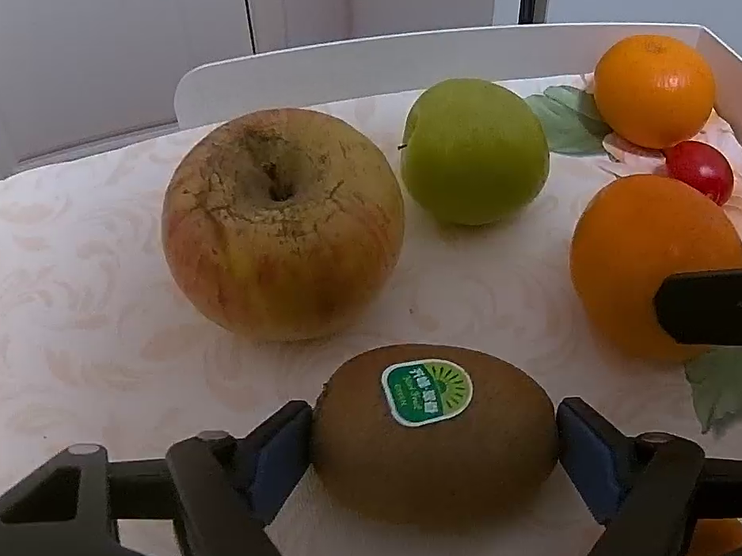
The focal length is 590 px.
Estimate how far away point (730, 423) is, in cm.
17.0
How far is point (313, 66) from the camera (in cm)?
24.6
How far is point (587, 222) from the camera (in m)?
0.17
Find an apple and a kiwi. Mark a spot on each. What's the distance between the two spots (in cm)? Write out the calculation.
Apple: pixel (283, 210), depth ≈ 15.0 cm
Kiwi: pixel (446, 467), depth ≈ 12.3 cm
Difference in the image plane ≈ 7.2 cm
Depth difference = 15.0 − 12.3 = 2.7 cm
Distance = √(difference in the image plane² + depth difference²) = √(7.2² + 2.7²) = 7.7 cm
